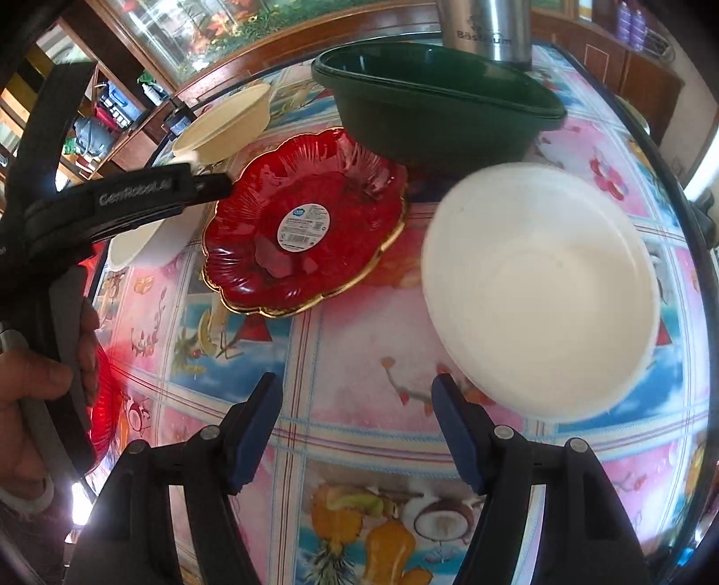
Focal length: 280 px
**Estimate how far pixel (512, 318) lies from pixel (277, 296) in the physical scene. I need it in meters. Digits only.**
0.130

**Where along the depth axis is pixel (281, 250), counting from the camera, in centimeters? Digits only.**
18.9

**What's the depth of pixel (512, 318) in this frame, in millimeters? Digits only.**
127

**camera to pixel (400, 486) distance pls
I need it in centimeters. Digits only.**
12.2

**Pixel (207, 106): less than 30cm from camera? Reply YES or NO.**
NO

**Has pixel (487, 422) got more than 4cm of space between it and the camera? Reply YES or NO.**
YES

